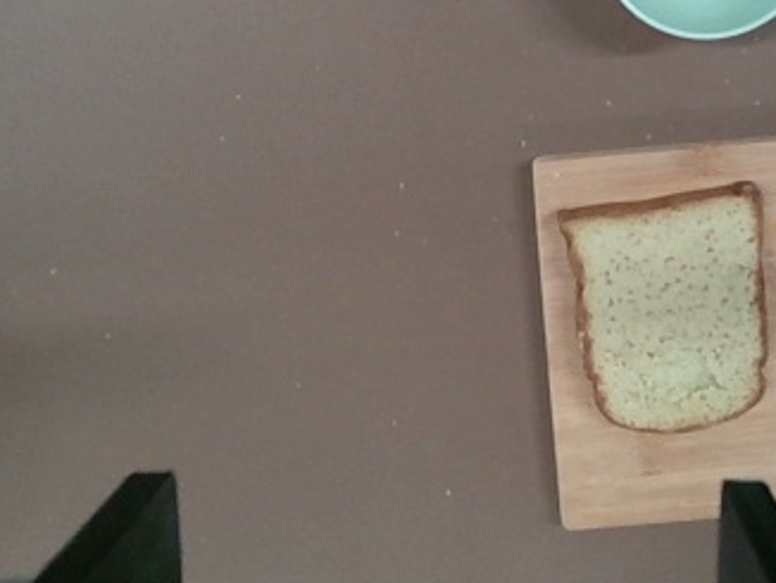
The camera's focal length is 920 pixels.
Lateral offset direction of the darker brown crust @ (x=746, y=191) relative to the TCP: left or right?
Right
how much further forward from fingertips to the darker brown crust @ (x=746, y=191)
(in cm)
Around 36.8 cm
